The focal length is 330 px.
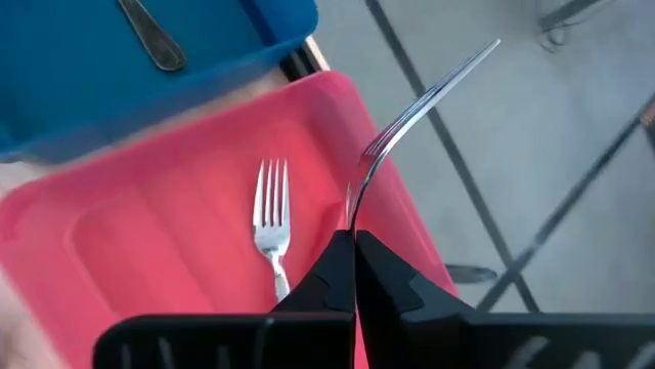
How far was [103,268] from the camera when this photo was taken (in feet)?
0.618

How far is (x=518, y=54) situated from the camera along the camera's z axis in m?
1.843

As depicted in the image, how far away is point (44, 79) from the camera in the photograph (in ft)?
0.619

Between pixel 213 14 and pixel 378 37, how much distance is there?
1.322 metres

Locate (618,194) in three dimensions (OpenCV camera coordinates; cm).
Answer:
(190.0, 5.0, 212.7)

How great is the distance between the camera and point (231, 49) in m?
0.236

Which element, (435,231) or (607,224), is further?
(607,224)

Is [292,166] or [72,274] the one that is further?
[292,166]

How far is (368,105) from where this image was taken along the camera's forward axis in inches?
53.02

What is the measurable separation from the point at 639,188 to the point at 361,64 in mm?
2251

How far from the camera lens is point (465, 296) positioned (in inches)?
56.63

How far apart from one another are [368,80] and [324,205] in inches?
47.79

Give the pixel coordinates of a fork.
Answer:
(409, 113)

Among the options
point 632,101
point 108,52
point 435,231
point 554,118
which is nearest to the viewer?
point 108,52

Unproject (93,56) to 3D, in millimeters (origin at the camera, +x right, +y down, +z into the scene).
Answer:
(-142, -79, 201)

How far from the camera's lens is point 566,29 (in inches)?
83.18

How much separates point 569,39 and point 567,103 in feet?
1.495

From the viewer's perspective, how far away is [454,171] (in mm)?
1510
